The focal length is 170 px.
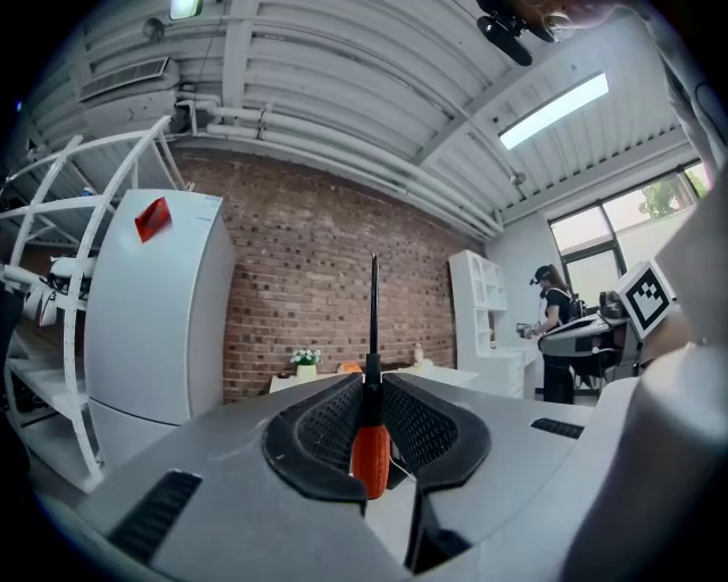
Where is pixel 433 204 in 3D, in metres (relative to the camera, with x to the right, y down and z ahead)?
(0.795, -1.074, 1.933)

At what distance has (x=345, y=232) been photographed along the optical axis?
1.44m

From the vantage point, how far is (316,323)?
1182 millimetres

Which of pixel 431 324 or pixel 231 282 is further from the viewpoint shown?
pixel 431 324

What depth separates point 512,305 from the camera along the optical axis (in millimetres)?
2204

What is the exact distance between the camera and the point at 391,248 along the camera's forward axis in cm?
165.8

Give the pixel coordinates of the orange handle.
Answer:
[370, 452]

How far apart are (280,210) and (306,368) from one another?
3.881ft

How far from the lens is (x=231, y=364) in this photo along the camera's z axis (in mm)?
862

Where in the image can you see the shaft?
(374, 307)

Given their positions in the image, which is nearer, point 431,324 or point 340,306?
point 340,306

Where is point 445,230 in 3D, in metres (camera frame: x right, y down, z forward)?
(1.046, -0.838, 2.205)

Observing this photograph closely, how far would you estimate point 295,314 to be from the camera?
1.12 m

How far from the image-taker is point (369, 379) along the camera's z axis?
99 mm

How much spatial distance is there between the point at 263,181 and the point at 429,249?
1.82m

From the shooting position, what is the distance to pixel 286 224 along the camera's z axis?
3.957 feet

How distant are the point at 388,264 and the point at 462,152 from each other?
158.9cm

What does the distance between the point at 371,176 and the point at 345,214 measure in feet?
1.59

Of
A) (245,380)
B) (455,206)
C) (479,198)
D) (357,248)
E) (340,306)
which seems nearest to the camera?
(245,380)
